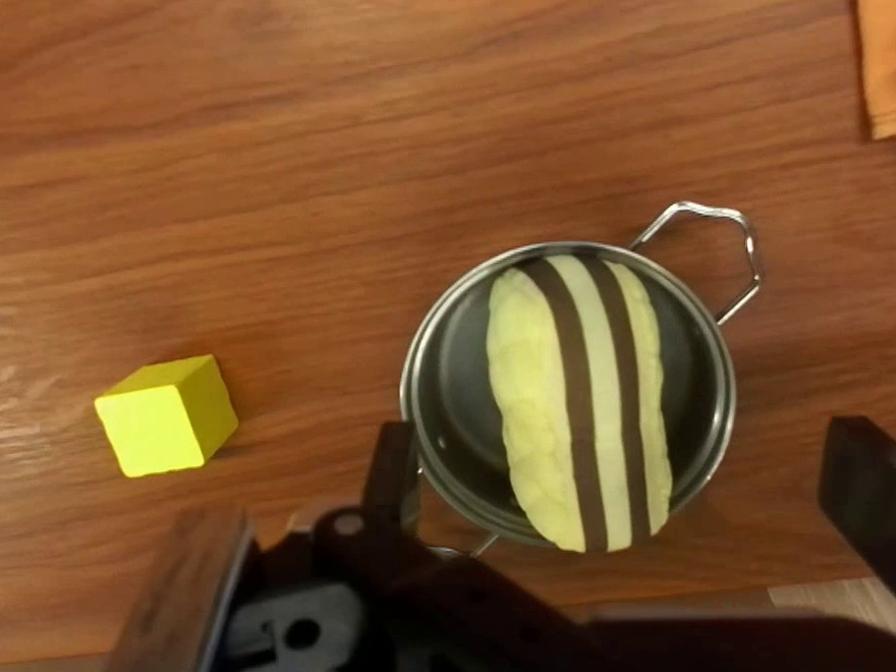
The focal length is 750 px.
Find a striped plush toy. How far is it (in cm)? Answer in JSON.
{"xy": [573, 347], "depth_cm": 19.3}
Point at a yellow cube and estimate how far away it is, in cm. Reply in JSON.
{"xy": [166, 413], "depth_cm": 24.5}
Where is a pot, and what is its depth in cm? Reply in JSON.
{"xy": [446, 398], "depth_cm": 25.7}
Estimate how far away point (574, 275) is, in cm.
19.9
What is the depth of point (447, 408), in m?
0.258
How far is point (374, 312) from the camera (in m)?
0.260
